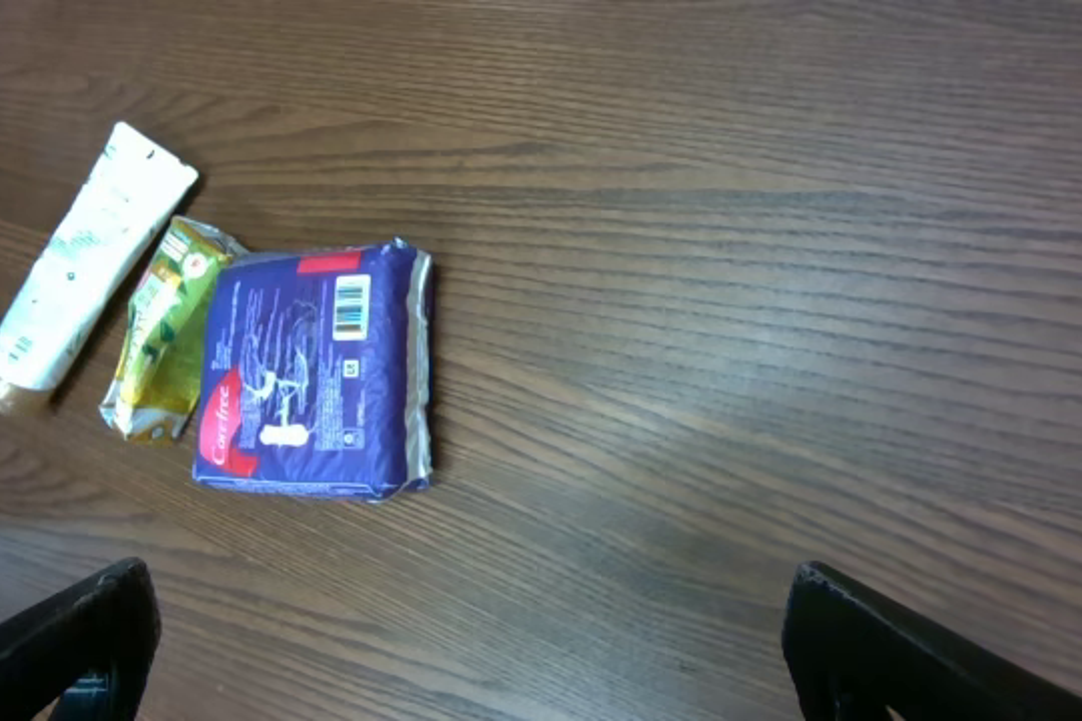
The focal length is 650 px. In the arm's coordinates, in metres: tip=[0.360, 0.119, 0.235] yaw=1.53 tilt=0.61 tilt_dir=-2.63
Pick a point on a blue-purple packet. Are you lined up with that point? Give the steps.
Blue-purple packet: at (315, 373)
Going straight down, the gripper lands at: (636, 466)
Error right in the picture: about -0.149 m
Error up in the picture: about 0.044 m
Picture right, in the arm's axes = (cos(yaw), sin(yaw)) = (cos(1.53), sin(1.53)) = (0.041, 0.999)
Picture up, in the arm's axes = (-sin(yaw), cos(yaw)) = (-0.999, 0.041)
Move = error right * picture right + error up * picture up = -0.149 * (0.041, 0.999) + 0.044 * (-0.999, 0.041) = (-0.050, -0.147) m
New position = tip + move = (0.360, 0.119) + (-0.050, -0.147) = (0.310, -0.028) m
Distance to move = sqrt((-0.050)^2 + (-0.147)^2) = 0.155 m
Lined up (within 0.02 m)? 0.155 >= 0.02, so no
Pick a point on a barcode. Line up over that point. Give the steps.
Barcode: at (349, 283)
Going straight down, the gripper lands at: (636, 466)
Error right in the picture: about -0.133 m
Error up in the picture: about 0.090 m
Picture right, in the arm's axes = (cos(yaw), sin(yaw)) = (cos(1.53), sin(1.53)) = (0.041, 0.999)
Picture up, in the arm's axes = (-sin(yaw), cos(yaw)) = (-0.999, 0.041)
Move = error right * picture right + error up * picture up = -0.133 * (0.041, 0.999) + 0.090 * (-0.999, 0.041) = (-0.095, -0.129) m
New position = tip + move = (0.360, 0.119) + (-0.095, -0.129) = (0.265, -0.010) m
Distance to move = sqrt((-0.095)^2 + (-0.129)^2) = 0.160 m
Lined up already (within 0.02 m)? 0.160 >= 0.02, so no
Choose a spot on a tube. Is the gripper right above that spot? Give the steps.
Tube: at (137, 187)
Going straight down, the gripper lands at: (636, 466)
Error right in the picture: about -0.316 m
Error up in the picture: about 0.171 m
Picture right, in the arm's axes = (cos(yaw), sin(yaw)) = (cos(1.53), sin(1.53)) = (0.041, 0.999)
Picture up, in the arm's axes = (-sin(yaw), cos(yaw)) = (-0.999, 0.041)
Move = error right * picture right + error up * picture up = -0.316 * (0.041, 0.999) + 0.171 * (-0.999, 0.041) = (-0.184, -0.309) m
New position = tip + move = (0.360, 0.119) + (-0.184, -0.309) = (0.176, -0.190) m
Distance to move = sqrt((-0.184)^2 + (-0.309)^2) = 0.360 m
Lined up (within 0.02 m)? 0.360 >= 0.02, so no
